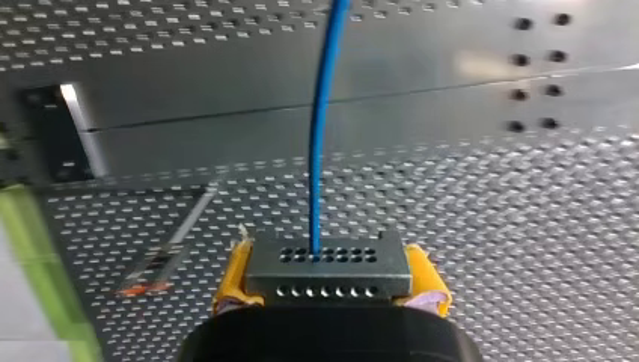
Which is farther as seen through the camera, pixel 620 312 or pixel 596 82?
pixel 620 312

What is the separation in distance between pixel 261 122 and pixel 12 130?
25.4 cm

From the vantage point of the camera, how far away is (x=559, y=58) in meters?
0.392

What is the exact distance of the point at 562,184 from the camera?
0.444 meters

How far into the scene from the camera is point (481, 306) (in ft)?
1.694

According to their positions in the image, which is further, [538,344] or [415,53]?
[538,344]

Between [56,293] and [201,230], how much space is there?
8.26 inches

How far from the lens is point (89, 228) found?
19.83 inches

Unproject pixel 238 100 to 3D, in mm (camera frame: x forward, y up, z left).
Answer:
(429, 88, 78)

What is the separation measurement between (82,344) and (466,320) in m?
0.479

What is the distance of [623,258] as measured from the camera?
0.476 metres

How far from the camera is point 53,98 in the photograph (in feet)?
1.432

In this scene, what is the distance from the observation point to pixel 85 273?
0.532 meters

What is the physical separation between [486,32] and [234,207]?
293 mm

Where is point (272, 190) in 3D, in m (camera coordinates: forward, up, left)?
(0.468, 0.003, 0.051)

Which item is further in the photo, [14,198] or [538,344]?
[538,344]

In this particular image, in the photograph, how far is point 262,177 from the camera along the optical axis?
462 millimetres
